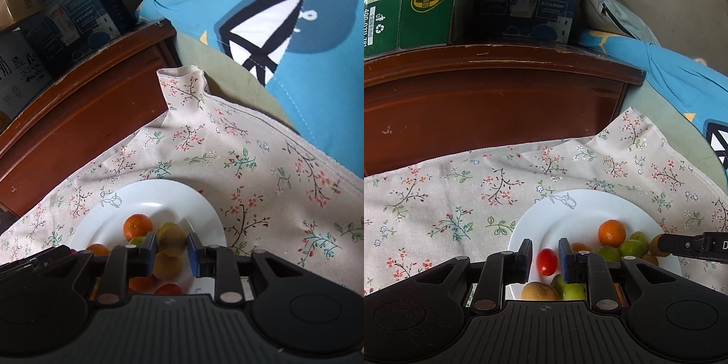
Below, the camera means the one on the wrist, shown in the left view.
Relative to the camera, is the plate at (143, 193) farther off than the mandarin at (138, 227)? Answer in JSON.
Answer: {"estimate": true}
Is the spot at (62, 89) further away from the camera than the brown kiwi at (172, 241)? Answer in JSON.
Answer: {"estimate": true}
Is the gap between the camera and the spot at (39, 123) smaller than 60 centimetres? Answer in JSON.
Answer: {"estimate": true}
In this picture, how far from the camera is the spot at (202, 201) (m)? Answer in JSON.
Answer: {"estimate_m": 0.213}
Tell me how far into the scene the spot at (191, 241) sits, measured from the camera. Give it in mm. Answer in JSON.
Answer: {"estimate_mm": 120}
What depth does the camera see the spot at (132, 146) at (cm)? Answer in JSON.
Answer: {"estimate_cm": 34.1}
